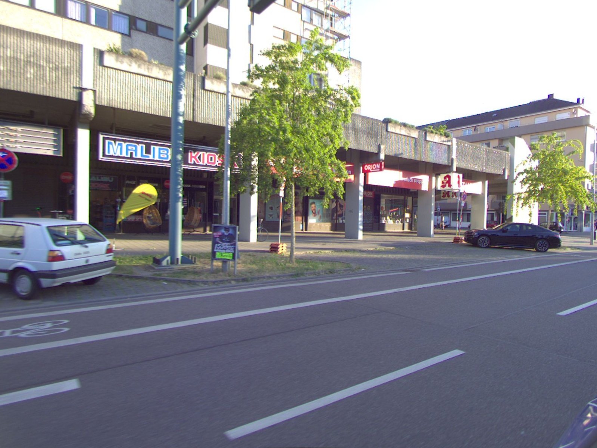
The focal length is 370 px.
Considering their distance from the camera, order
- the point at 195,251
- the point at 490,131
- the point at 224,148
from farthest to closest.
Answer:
the point at 490,131 → the point at 195,251 → the point at 224,148

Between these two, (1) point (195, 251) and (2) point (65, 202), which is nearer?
(1) point (195, 251)

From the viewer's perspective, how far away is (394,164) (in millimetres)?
28777

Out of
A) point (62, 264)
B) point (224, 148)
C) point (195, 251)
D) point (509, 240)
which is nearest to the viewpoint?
point (62, 264)

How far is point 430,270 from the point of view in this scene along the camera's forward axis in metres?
11.6

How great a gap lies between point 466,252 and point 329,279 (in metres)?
10.1

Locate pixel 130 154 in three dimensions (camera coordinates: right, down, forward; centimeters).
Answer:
(-663, -264, 1471)

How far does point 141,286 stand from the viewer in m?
8.19

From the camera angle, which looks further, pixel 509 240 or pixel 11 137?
pixel 509 240

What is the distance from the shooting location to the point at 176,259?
10.1m

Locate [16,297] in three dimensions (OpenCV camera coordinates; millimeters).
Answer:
(-5287, 1319, 7026)

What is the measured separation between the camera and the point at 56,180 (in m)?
17.9

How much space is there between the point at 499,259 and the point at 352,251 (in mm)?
5870

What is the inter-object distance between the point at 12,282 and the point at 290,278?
5.80m

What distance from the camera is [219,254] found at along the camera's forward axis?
960cm

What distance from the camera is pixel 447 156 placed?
2424 cm

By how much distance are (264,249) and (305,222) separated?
11.8 m

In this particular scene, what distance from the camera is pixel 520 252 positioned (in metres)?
17.8

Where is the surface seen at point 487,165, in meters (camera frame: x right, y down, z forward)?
(13.96, -4.18, 27.14)

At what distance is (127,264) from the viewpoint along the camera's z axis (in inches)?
399

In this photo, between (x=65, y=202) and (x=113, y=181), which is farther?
(x=113, y=181)

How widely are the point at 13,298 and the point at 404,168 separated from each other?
25.6 meters

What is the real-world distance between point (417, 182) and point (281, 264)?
16.6m
